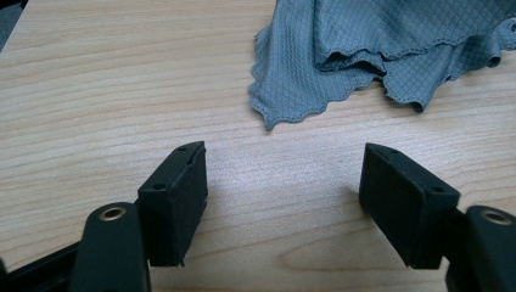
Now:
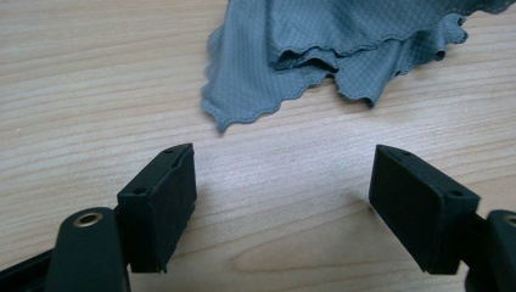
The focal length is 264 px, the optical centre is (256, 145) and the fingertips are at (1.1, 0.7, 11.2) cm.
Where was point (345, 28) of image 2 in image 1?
[393, 31]
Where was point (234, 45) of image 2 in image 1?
[282, 45]
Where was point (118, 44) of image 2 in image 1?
[167, 41]
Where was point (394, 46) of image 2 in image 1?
[446, 51]
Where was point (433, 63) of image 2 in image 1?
[486, 70]
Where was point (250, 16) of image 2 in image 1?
[297, 17]
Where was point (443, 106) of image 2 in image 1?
[496, 114]
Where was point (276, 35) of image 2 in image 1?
[324, 37]
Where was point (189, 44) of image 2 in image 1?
[235, 43]
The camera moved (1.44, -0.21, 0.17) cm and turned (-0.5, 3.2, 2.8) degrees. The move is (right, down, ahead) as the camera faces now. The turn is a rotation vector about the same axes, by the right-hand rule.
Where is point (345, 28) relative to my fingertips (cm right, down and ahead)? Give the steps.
In image 1: (393, 31)
Lens distortion: small
Without the rotation = (393, 31) rotated by (0.5, -3.2, -2.8) degrees = (370, 25)
Disparity in x = 370 − 345 = 25 px
Pixels from centre = 370 − 256 = 114 px
Depth = (focal length × move right − pixels from centre × move ahead) / disparity = (264 × 1.44 − 114 × 0.17) / 25 = (380.16 − 19.38) / 25 = 360.78 / 25 = 14.4 cm
Right of the camera = (x − centre x) × depth / focal length = (345 − 256) × 14.4 / 264 = 4.9 cm
Down from the camera = (y − centre y) × depth / focal length = (28 − 145) × 14.4 / 264 = -6.4 cm
Offset = (right, down, depth) − fingertips = (4.9, -6.4, 14.4) − (1.1, 0.7, 11.2) = (3.8, -7.1, 3.2) cm
Between the fingers? no
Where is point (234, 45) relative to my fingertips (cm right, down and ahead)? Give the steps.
In image 1: (282, 45)
Lens distortion: small
Without the rotation = (282, 45) rotated by (0.5, -3.2, -2.8) degrees = (262, 42)
Disparity in x = 262 − 234 = 28 px
Pixels from centre = 262 − 256 = 6 px
Depth = (focal length × move right − pixels from centre × move ahead) / disparity = (264 × 1.44 − 6 × 0.17) / 28 = (380.16 − 1.02) / 28 = 379.14 / 28 = 13.5 cm
Right of the camera = (x − centre x) × depth / focal length = (234 − 256) × 13.5 / 264 = -1.1 cm
Down from the camera = (y − centre y) × depth / focal length = (45 − 145) × 13.5 / 264 = -5.1 cm
Offset = (right, down, depth) − fingertips = (-1.1, -5.1, 13.5) − (1.1, 0.7, 11.2) = (-2.2, -5.8, 2.3) cm
Between the fingers? no
